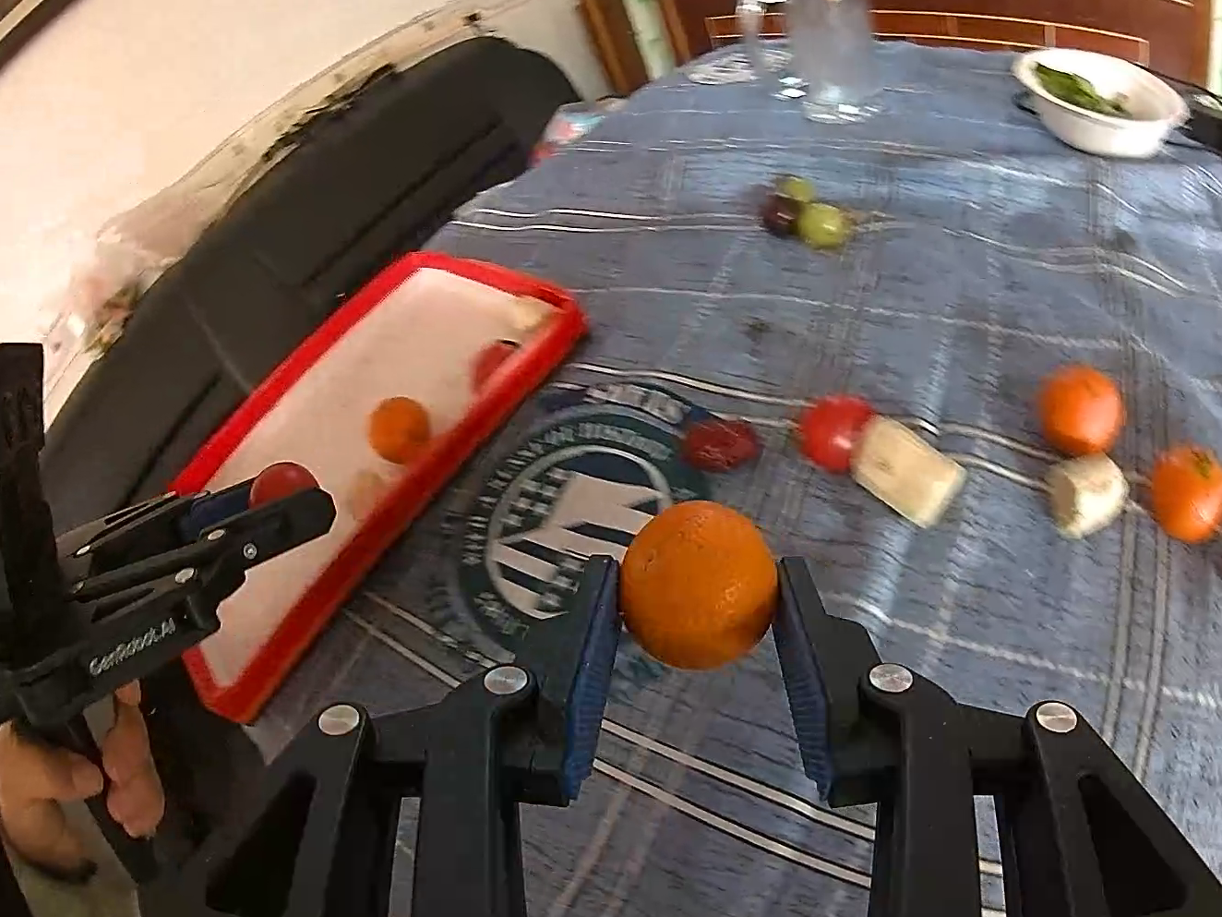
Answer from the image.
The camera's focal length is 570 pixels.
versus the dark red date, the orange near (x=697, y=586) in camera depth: closer
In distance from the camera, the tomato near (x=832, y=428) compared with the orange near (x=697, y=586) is farther.
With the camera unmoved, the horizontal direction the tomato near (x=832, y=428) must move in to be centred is left.
